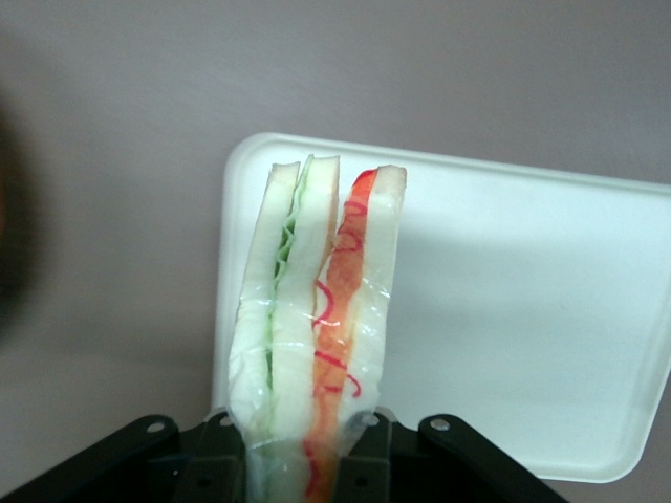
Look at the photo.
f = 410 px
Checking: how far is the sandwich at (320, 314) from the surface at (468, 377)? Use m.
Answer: It comes to 0.276 metres.
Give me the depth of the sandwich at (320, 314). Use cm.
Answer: 11.1 centimetres from the camera.
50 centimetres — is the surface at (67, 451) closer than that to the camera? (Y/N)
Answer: Y.
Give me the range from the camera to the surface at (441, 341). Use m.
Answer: Depth: 0.338 metres.
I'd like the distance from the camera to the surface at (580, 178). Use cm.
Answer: I'd estimate 31.2 centimetres.
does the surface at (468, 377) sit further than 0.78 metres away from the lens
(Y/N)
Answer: N.
